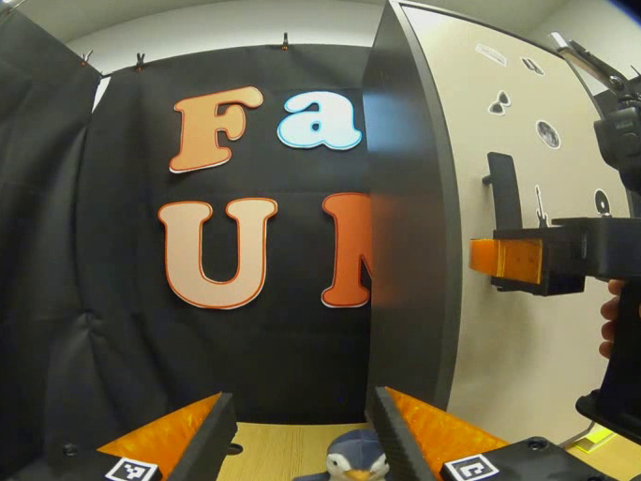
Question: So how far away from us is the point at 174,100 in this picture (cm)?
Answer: Roughly 77 cm

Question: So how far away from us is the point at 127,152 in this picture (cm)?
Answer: Roughly 74 cm

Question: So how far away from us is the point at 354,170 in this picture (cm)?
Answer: Roughly 76 cm

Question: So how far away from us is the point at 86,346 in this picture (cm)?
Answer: Roughly 59 cm

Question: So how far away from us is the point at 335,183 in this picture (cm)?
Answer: Roughly 74 cm

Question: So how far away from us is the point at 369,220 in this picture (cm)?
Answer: Roughly 70 cm

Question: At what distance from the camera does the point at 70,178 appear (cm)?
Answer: Roughly 66 cm

